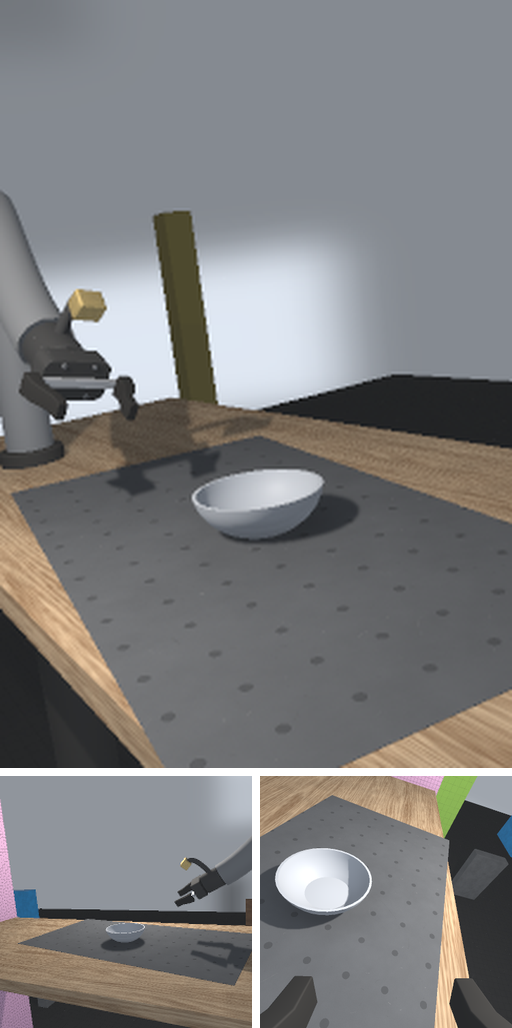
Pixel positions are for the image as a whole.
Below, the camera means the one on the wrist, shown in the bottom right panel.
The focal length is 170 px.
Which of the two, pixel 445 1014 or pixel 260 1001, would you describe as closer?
pixel 260 1001

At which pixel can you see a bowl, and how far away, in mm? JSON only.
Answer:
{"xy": [323, 881], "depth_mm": 264}

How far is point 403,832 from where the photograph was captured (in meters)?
0.430

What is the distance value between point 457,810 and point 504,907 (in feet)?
3.784

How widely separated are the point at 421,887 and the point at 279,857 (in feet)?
0.793

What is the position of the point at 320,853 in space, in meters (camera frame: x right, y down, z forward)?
(-0.098, -0.073, 0.261)

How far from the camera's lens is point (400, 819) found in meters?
0.469

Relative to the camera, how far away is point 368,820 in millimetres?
424

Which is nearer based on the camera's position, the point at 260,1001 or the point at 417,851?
the point at 260,1001

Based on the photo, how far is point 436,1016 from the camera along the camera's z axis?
186mm

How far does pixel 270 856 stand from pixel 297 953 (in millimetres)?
175

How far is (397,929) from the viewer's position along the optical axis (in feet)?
0.802

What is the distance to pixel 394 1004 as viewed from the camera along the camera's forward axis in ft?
0.602

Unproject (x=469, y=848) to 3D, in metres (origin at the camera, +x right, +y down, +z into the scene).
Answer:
(1.224, -0.783, 2.498)

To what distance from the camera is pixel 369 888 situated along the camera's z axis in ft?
0.755

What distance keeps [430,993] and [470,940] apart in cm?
141.4

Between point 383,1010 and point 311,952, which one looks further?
point 311,952

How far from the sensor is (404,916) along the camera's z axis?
0.862 feet
